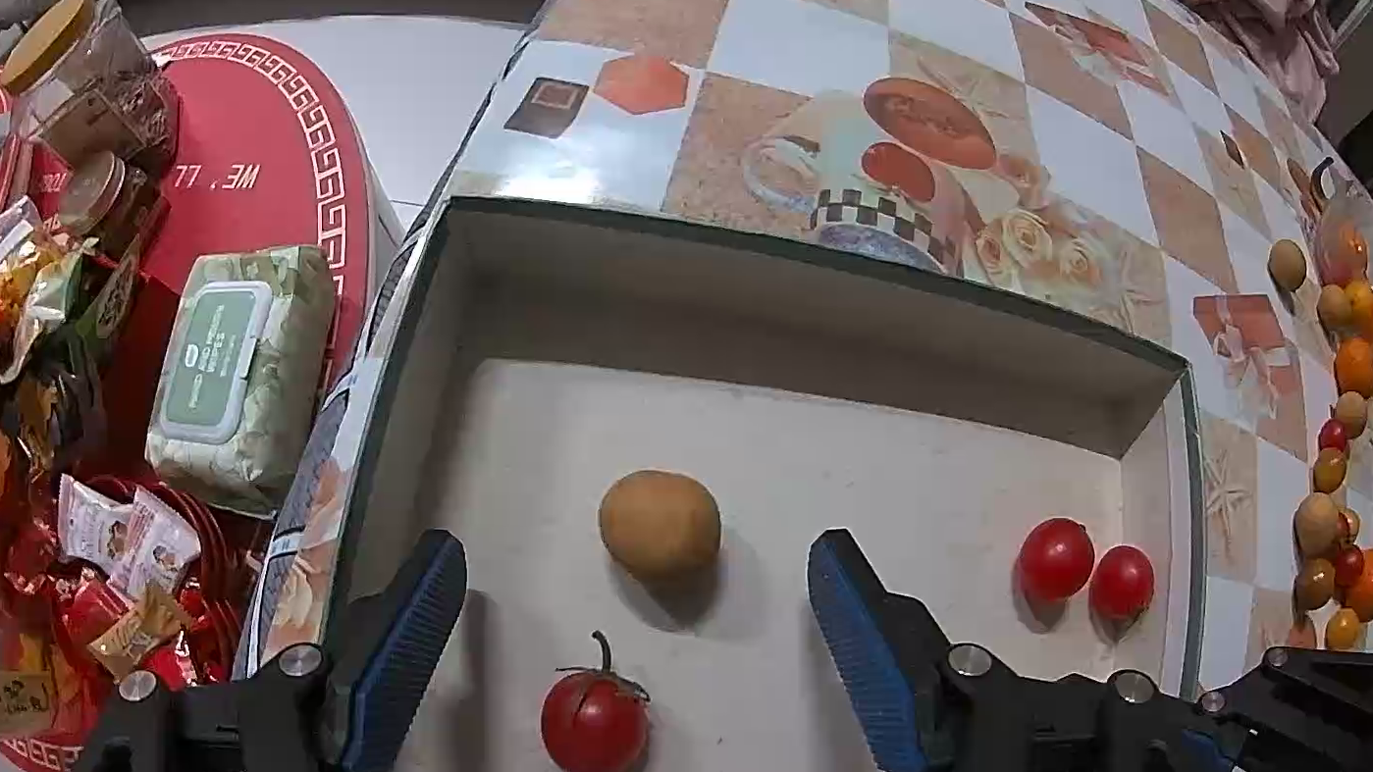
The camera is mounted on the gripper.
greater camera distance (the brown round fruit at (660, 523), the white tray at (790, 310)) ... The white tray
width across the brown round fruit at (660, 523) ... 25 mm
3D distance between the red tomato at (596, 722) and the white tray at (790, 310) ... 103 mm
